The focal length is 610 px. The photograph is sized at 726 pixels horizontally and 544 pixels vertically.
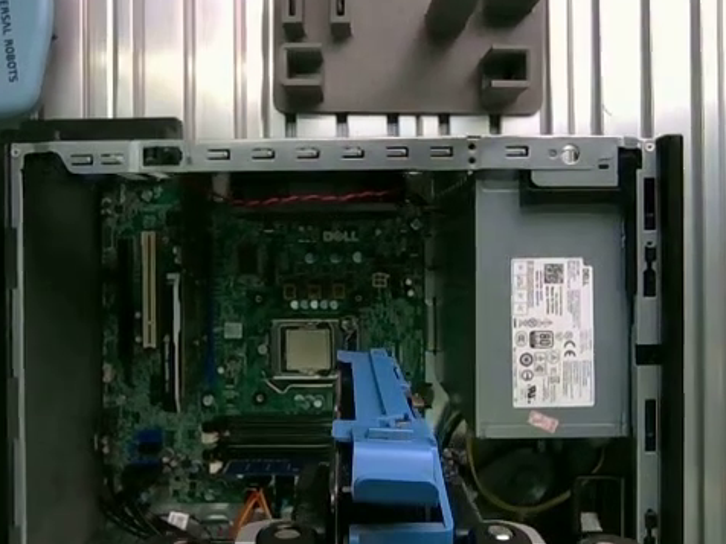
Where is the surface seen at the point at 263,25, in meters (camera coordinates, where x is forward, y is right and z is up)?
(0.460, -0.078, 0.192)

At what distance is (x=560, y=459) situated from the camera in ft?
1.54

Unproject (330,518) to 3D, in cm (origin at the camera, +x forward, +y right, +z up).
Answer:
(12.6, -0.7, -5.1)

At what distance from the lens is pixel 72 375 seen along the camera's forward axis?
1.251 ft

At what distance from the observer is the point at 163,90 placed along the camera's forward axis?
45.9cm

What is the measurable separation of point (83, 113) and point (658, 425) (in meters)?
0.44

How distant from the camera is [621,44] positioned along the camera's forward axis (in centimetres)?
46.9

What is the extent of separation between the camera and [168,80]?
1.505 ft

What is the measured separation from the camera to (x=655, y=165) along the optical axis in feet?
1.00

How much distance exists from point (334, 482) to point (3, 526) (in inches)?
9.84

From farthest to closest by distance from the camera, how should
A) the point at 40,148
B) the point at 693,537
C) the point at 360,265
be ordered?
the point at 693,537
the point at 360,265
the point at 40,148

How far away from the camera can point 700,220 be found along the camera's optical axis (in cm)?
47.5

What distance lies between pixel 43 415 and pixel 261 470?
16.8 cm

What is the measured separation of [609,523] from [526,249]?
0.15m

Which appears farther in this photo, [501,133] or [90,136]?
[501,133]

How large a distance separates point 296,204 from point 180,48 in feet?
0.77

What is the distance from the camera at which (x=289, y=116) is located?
0.46 metres

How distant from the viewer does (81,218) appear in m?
0.41

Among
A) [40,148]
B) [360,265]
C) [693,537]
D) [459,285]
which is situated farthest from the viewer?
[693,537]

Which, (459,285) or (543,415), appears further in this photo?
(459,285)

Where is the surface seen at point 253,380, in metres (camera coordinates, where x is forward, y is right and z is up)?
(0.454, -0.082, -0.081)

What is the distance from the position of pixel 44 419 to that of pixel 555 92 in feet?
1.38

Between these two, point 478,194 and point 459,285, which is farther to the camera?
point 459,285
